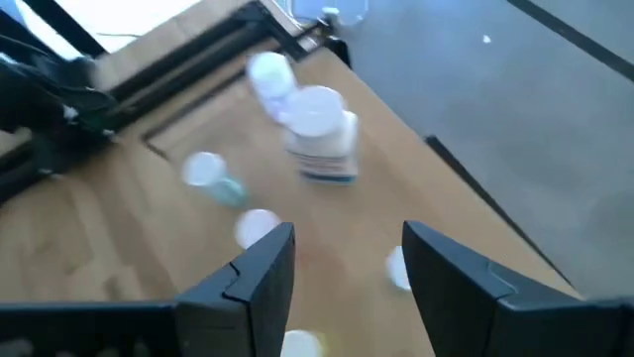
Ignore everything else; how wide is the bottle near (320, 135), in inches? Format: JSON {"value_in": 2.0}
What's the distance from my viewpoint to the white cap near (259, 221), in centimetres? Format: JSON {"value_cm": 20.4}
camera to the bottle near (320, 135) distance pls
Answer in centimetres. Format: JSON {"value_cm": 19.9}
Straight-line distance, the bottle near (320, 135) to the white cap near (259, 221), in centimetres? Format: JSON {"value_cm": 6.7}
